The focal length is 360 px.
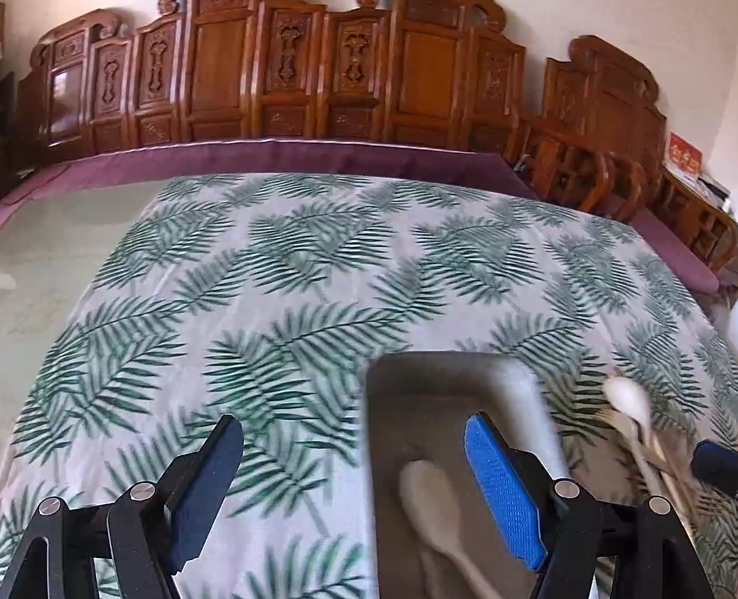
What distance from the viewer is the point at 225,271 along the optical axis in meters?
0.358

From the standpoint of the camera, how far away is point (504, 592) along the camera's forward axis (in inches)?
6.14

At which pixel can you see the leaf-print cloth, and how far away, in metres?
(297, 279), 0.360 metres

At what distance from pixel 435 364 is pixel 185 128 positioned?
49.02 inches

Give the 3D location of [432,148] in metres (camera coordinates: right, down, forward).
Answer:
(0.218, -0.516, 1.120)

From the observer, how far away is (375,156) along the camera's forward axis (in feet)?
3.229

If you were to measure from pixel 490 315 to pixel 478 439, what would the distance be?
0.262m

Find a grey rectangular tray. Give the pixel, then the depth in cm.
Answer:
(448, 389), 25.7 cm

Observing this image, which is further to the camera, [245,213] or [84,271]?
[245,213]

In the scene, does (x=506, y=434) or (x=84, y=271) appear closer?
(x=506, y=434)

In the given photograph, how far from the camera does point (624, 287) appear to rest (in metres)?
0.445

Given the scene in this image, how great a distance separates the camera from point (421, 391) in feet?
0.843

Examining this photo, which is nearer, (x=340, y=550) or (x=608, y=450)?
(x=340, y=550)

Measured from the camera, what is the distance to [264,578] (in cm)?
15.5

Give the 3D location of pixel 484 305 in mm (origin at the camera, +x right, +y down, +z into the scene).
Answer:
(123, 6, 364)

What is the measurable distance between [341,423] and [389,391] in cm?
4.2

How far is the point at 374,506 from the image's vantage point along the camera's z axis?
198 mm

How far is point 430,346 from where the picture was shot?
0.311m

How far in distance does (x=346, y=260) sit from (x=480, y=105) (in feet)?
3.374

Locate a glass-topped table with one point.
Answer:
(10, 309)
